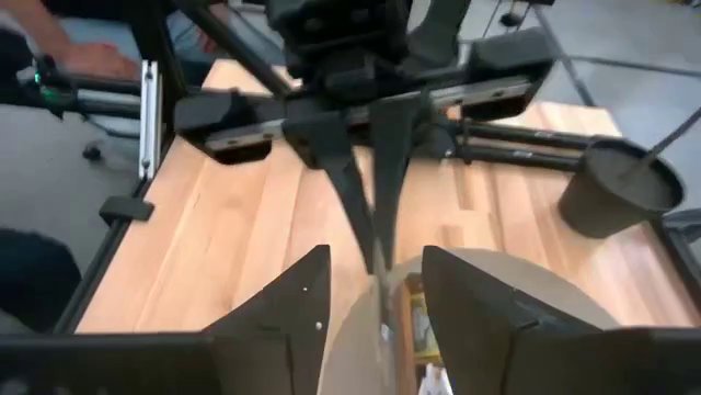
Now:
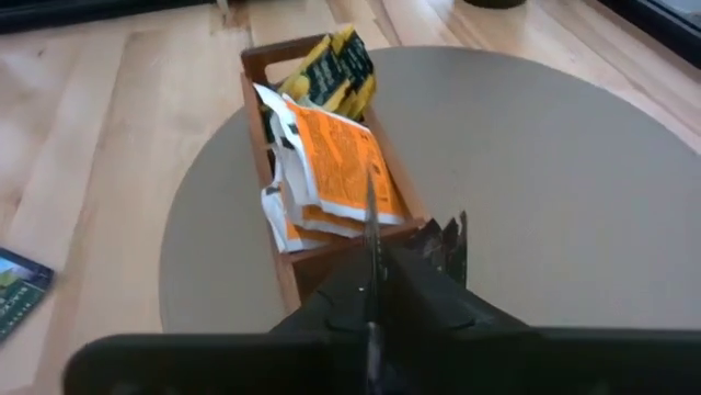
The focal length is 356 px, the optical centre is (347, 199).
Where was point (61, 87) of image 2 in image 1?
[256, 203]
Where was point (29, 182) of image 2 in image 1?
[236, 293]
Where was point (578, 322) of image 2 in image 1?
out of view
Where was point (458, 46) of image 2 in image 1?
[547, 268]
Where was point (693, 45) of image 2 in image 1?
out of view
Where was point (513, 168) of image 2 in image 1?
out of view
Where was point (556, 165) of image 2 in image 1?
out of view
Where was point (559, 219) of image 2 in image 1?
out of view
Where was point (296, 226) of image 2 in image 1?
out of view
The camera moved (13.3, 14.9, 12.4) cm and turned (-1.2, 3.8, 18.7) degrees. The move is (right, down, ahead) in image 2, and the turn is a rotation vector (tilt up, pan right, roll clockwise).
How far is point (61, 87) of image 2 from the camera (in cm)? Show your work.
In image 1: (256, 203)
Lens distortion: small
With the camera's turn undone = (256, 203) rotated by (1.2, -3.8, -18.7) degrees = (236, 229)
Disparity in x = 236 - 61 = 175 px
Pixels from centre = 236 - 347 = -111 px
Depth = (focal length * move right - pixels from centre * move ahead) / disparity = (356 * 13.3 - (-111) * 12.4) / 175 = (4734.8 - (-1376.4)) / 175 = 6111.2 / 175 = 34.9 cm
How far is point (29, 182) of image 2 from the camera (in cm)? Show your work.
In image 1: (236, 293)
Lens distortion: small
With the camera's turn undone = (236, 293) rotated by (1.2, -3.8, -18.7) degrees = (246, 322)
Disparity in x = 246 - 29 = 217 px
Pixels from centre = 246 - 347 = -101 px
Depth = (focal length * move right - pixels from centre * move ahead) / disparity = (356 * 13.3 - (-101) * 12.4) / 217 = (4734.8 - (-1252.4)) / 217 = 5987.2 / 217 = 27.6 cm
